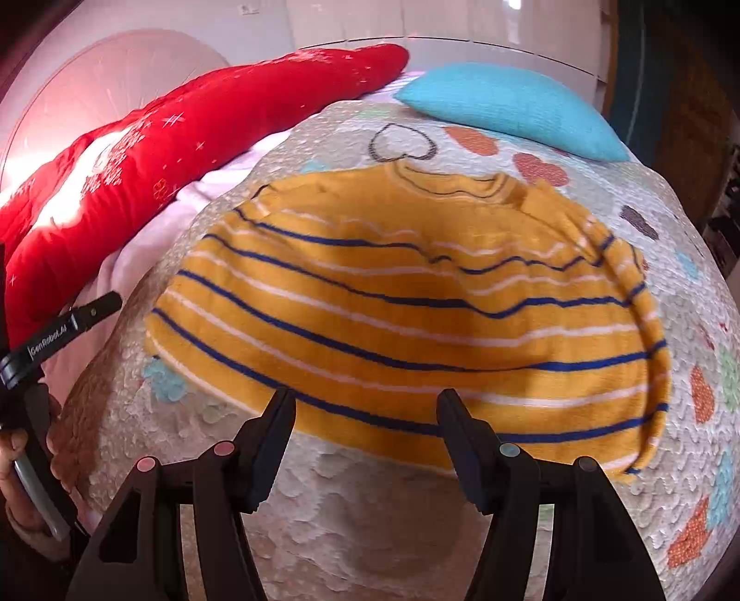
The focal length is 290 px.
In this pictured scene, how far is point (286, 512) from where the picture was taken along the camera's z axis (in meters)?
0.13

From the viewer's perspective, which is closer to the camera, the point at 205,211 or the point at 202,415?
the point at 202,415

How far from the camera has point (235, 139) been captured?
0.41 meters

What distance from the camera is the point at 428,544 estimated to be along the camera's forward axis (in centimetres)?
11.2

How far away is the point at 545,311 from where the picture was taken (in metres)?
0.15

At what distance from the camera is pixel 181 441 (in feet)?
0.51

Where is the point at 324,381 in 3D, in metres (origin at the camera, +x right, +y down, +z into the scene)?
(-0.023, 0.036, 0.160)

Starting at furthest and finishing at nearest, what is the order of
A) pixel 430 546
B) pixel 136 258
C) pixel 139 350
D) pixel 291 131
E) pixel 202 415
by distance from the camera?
1. pixel 291 131
2. pixel 136 258
3. pixel 139 350
4. pixel 202 415
5. pixel 430 546

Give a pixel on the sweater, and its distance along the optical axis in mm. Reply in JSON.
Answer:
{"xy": [407, 296], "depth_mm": 173}

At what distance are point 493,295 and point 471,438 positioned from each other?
4.27 inches

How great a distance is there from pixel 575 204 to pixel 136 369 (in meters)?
0.47

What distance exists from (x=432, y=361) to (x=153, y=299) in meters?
0.28

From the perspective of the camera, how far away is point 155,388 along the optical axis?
0.18 meters

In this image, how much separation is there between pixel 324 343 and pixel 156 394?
153mm

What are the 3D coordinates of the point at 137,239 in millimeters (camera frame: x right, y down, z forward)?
(-363, -126, 332)

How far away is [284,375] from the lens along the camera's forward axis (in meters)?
0.17

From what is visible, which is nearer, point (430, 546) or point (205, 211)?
point (430, 546)

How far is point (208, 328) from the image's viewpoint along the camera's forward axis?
0.18 metres

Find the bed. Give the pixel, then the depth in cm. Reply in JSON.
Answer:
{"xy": [370, 509], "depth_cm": 12.8}
